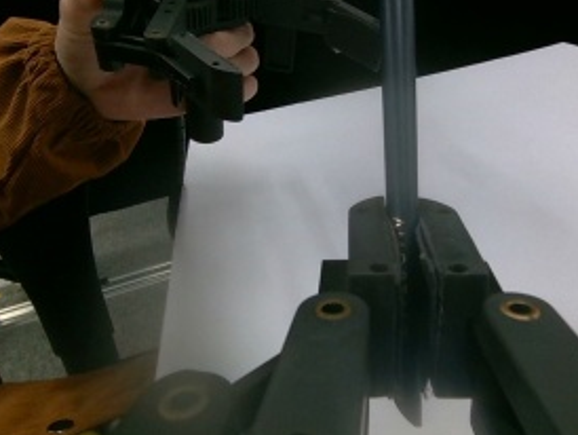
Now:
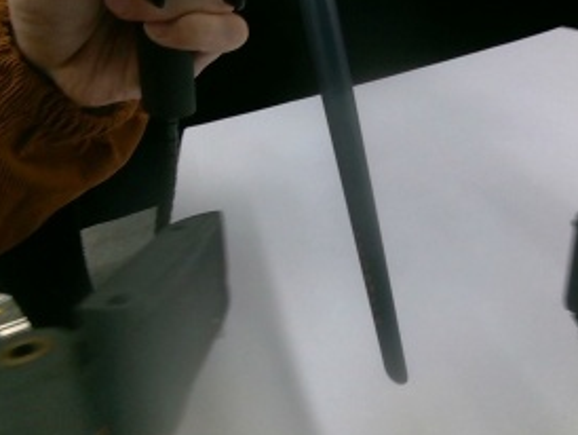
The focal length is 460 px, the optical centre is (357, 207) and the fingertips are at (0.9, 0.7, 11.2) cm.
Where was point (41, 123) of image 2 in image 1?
[72, 127]
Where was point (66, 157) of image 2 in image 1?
[85, 151]
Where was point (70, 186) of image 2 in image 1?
[86, 174]
